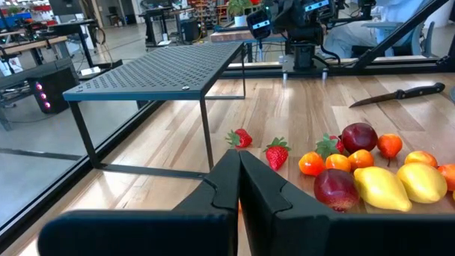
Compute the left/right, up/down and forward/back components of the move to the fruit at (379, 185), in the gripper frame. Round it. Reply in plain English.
Using the gripper's own axes, the move from the fingertips to the fruit at (379, 185) is 0.17 m to the right, 0.10 m down and 0.13 m forward.

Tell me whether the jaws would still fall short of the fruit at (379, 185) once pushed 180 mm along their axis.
no

